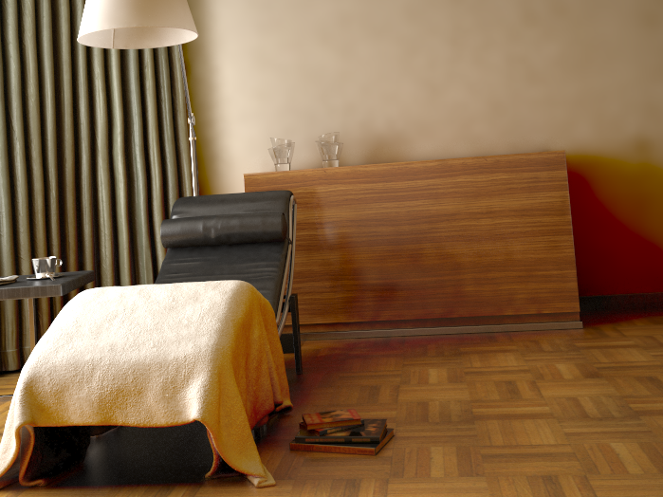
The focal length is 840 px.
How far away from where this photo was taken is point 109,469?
104 inches

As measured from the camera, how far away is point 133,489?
96.4 inches

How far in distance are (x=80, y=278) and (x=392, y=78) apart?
2.26m

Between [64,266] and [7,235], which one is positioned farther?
[64,266]

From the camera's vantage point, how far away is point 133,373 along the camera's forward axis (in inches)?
95.7

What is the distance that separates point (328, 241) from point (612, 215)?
1590 mm

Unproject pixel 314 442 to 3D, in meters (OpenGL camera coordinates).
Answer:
(-0.06, -0.59, -2.70)

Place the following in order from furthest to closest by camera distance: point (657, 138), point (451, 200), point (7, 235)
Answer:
point (657, 138) → point (451, 200) → point (7, 235)

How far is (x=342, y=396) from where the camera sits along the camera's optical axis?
3320 mm

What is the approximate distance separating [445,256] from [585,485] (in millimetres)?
2179

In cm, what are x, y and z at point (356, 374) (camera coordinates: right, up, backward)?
(10, -53, -368)

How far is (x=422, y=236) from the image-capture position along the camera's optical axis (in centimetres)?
440

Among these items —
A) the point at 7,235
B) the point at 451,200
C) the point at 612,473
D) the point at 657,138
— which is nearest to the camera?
the point at 612,473

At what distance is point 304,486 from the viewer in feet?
7.87

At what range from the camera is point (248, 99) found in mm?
4878

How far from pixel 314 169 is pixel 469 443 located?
6.82 ft

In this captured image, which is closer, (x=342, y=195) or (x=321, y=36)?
(x=342, y=195)

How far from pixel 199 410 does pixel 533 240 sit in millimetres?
2476

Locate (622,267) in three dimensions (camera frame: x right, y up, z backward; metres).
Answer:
(1.59, -0.10, -4.73)

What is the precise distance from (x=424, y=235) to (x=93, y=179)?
70.9 inches

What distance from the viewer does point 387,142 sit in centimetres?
481

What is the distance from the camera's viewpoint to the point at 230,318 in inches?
103

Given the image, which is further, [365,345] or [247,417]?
[365,345]
